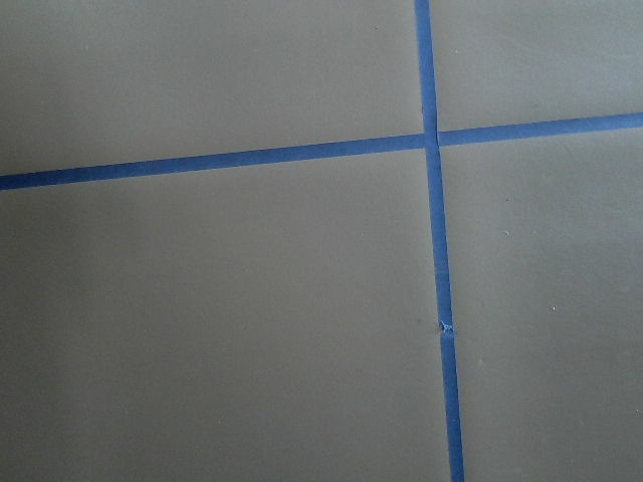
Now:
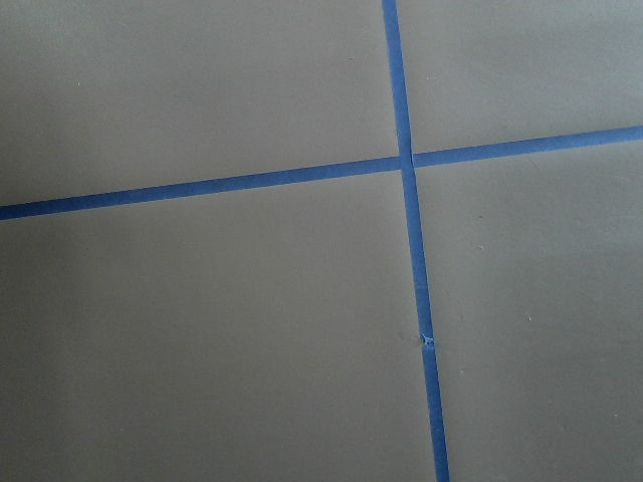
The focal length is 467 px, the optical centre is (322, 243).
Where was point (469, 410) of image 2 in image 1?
[487, 400]
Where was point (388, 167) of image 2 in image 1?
[411, 144]
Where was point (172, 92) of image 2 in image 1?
[185, 59]
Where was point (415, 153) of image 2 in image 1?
[441, 130]
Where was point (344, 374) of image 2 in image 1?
[358, 360]
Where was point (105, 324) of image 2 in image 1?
[111, 302]
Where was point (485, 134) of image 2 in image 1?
[515, 112]
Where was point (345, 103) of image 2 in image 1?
[368, 76]
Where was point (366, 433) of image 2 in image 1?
[379, 421]
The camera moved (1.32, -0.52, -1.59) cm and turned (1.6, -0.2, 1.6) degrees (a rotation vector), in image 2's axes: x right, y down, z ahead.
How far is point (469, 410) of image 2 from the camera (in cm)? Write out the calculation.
Same point in image 1: (487, 400)
Lens distortion: small
Corrected for the turn = (487, 400) rotated by (-1.6, 0.2, -1.6) degrees = (495, 410)
Shift in x = 495 - 469 = 26 px
Pixels from centre = 495 - 322 = 173 px
Depth = (focal length × move right - pixels from centre × move ahead) / shift = (467 × 1.32 - 173 × (-1.59)) / 26 = (616.44 - (-275.07)) / 26 = 891.51 / 26 = 34.3 cm
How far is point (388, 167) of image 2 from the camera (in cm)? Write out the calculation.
Same point in image 1: (411, 144)
Lens distortion: small
Corrected for the turn = (411, 144) rotated by (-1.6, 0.2, -1.6) degrees = (410, 155)
Shift in x = 410 - 388 = 22 px
Pixels from centre = 410 - 322 = 88 px
Depth = (focal length × move right - pixels from centre × move ahead) / shift = (467 × 1.32 - 88 × (-1.59)) / 22 = (616.44 - (-139.92)) / 22 = 756.36 / 22 = 34.4 cm
